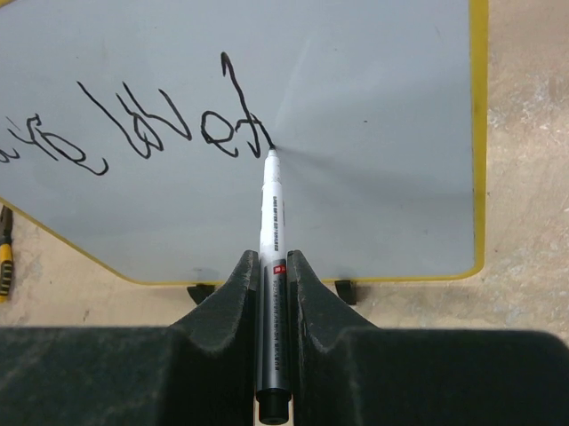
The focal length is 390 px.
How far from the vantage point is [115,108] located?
19.8 centimetres

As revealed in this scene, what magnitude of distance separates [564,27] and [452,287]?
23.9cm

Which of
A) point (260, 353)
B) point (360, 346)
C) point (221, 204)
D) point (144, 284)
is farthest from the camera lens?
point (144, 284)

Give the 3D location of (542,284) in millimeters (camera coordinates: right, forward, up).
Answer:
(193, 288, -54)

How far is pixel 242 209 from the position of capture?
0.258 meters

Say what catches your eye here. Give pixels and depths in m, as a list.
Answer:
- marker [271,203]: 0.166 m

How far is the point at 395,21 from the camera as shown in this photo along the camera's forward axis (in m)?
0.138

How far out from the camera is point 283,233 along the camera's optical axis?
155mm

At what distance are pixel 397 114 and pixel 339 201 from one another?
7.5cm

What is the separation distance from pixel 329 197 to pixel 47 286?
0.454m

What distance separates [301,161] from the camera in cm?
21.0

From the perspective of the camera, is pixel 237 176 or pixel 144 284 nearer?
pixel 237 176

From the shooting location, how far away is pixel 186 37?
0.157m

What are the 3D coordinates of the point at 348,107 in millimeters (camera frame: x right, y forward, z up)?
(28, 174, 47)

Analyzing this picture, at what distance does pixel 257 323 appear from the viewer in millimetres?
104

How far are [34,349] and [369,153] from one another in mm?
180

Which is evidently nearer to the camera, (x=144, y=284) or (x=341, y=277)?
(x=341, y=277)

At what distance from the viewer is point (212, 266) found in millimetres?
346
